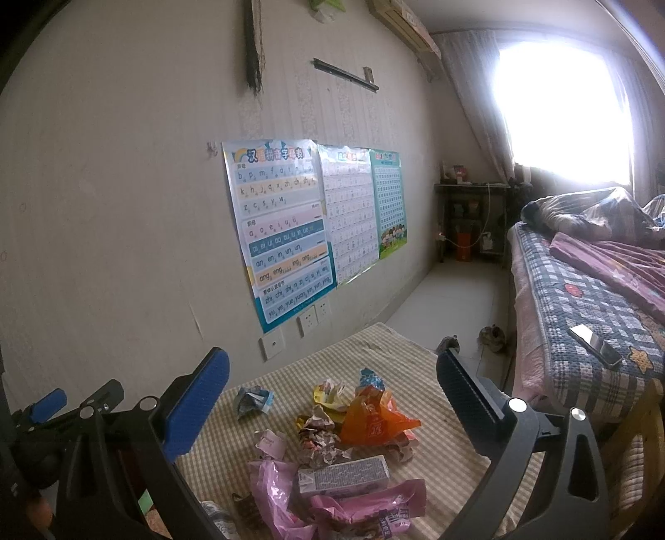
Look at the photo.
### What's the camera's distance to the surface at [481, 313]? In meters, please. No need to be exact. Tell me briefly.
1.41 m.

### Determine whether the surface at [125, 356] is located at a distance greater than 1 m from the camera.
no

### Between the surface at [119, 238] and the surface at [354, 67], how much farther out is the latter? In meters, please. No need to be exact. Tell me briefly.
It's 0.56 m deeper.

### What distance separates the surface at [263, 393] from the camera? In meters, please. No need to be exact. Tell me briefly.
Somewhere near 0.43 m.

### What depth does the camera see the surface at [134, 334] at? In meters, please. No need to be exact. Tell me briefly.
The camera is 0.46 m from the surface at [134, 334].

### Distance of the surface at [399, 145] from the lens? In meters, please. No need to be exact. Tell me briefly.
The surface at [399, 145] sits about 1.41 m away.

